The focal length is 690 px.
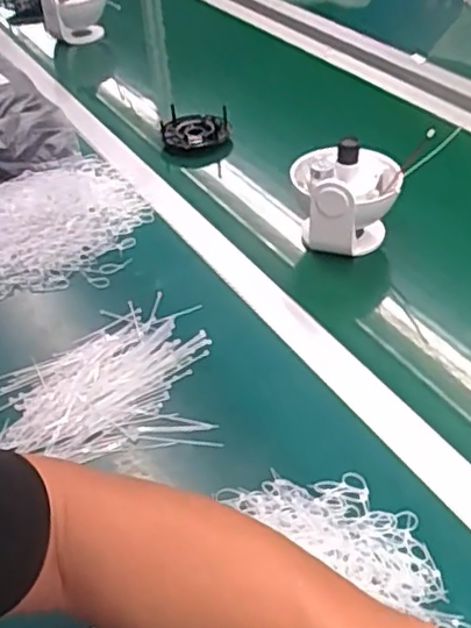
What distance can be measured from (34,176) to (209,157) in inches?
9.21

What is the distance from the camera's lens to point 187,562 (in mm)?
339

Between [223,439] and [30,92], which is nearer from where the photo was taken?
[223,439]

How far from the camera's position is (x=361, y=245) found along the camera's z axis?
0.770m

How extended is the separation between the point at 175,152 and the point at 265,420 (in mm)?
511

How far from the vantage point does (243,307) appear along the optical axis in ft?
2.396

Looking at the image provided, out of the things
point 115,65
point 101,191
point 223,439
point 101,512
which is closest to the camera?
point 101,512

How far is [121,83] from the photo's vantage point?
1281 mm

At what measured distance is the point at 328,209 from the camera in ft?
2.371

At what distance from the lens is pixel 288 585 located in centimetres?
33.5

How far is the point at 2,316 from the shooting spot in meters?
0.732

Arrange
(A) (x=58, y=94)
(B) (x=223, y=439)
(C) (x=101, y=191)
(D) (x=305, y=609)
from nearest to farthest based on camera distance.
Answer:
(D) (x=305, y=609) → (B) (x=223, y=439) → (C) (x=101, y=191) → (A) (x=58, y=94)

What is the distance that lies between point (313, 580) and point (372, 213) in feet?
1.538

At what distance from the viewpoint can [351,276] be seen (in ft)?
2.564

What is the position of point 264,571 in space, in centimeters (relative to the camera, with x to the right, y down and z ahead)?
(1.5, 12.9, 34.1)

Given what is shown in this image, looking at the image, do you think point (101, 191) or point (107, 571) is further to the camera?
point (101, 191)

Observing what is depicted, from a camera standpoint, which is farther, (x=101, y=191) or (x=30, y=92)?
(x=30, y=92)

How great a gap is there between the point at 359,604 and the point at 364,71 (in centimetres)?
99.5

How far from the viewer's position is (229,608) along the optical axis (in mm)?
328

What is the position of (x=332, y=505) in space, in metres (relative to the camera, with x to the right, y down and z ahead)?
(0.072, 0.142, 0.509)

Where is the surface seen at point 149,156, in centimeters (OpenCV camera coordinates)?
(-12.3, -22.2, 99.9)

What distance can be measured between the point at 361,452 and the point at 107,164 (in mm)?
556

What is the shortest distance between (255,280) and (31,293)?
0.264 meters
